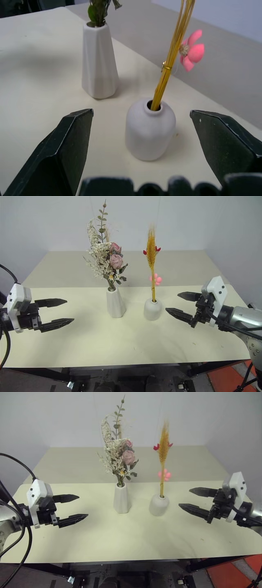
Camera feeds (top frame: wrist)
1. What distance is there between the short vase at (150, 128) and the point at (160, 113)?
Somewhere around 2.4 cm.
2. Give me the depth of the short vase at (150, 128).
The short vase at (150, 128) sits about 20.4 cm away.
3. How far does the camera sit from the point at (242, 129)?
Maybe 6.7 cm.
